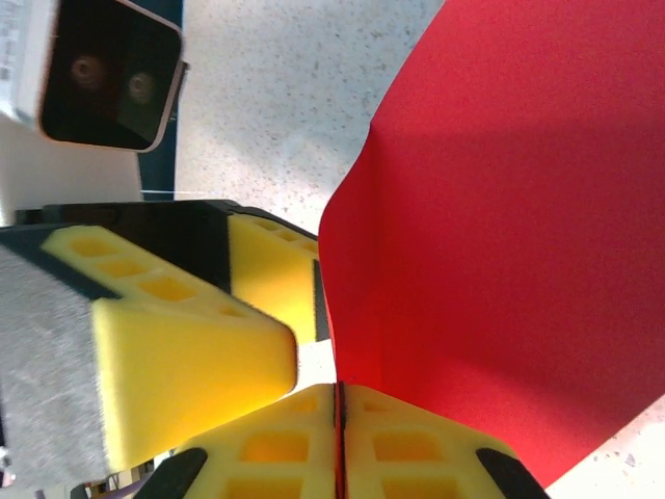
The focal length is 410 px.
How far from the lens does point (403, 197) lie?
174 millimetres

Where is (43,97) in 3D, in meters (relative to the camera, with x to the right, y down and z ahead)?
(-0.080, -0.043, 0.111)

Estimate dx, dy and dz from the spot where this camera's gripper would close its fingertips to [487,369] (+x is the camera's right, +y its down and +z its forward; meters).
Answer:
(0.055, 0.008, 0.056)

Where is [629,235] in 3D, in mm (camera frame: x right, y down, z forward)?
(85, -5, 116)

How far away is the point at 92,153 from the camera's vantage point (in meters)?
0.140

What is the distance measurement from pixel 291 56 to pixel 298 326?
230mm

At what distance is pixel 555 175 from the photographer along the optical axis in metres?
0.129

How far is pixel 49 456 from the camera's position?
8.3 cm

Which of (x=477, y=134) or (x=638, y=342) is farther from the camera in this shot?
(x=477, y=134)

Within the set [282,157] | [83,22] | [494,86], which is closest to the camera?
[83,22]

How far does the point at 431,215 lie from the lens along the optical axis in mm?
165

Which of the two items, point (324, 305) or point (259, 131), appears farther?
point (259, 131)

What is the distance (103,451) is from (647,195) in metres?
0.146

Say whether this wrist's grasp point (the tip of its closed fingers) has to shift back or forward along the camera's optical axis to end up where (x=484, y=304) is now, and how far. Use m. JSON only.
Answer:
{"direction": "forward", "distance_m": 0.056}

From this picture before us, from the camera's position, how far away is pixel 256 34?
1.148 ft

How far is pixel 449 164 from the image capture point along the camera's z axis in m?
0.158

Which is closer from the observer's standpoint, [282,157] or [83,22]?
[83,22]

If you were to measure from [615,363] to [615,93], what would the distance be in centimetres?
8.0

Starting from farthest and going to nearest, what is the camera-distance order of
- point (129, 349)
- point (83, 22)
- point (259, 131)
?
point (259, 131)
point (83, 22)
point (129, 349)

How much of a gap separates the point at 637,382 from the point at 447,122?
108 millimetres

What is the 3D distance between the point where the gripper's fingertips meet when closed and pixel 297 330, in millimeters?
54

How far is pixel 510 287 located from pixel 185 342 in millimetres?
111

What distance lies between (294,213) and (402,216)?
142mm

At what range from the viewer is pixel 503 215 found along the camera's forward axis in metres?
0.142

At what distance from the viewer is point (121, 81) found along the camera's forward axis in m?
0.125

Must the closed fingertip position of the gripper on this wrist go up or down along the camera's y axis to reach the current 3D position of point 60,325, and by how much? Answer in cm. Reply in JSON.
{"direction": "up", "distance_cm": 2.1}

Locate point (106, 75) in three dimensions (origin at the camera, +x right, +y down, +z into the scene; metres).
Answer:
(-0.068, -0.053, 0.121)
